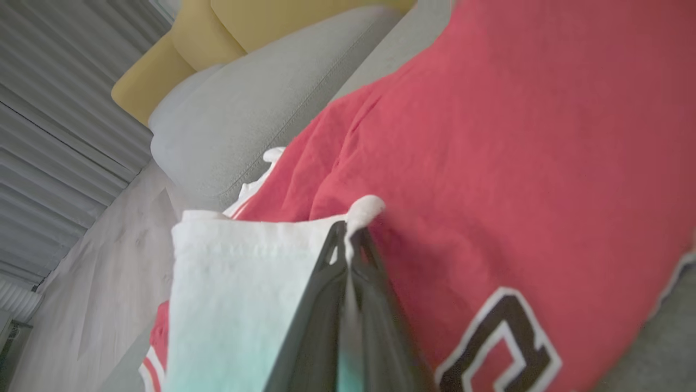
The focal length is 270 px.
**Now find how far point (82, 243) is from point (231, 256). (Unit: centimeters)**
About 345.4cm.

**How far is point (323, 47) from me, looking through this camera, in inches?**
About 20.0in.

